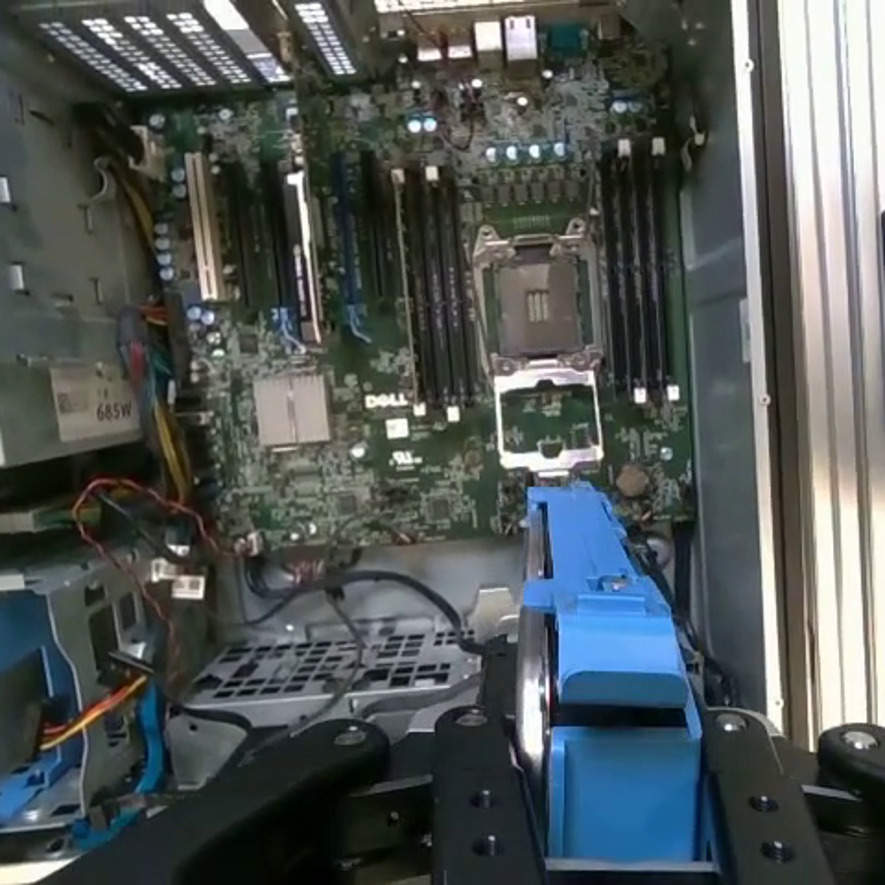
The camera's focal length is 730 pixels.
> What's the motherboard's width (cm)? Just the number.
31.5
